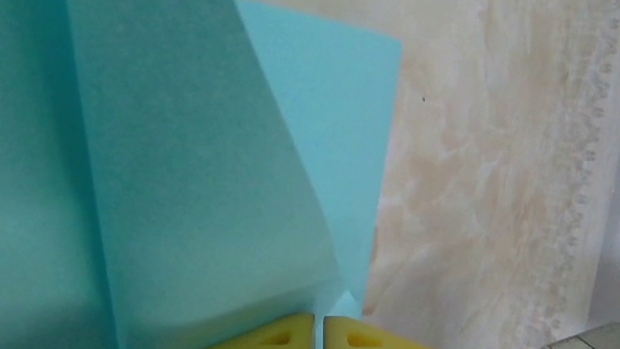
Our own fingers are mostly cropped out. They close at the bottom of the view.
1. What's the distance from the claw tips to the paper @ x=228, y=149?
roughly 4.7 cm
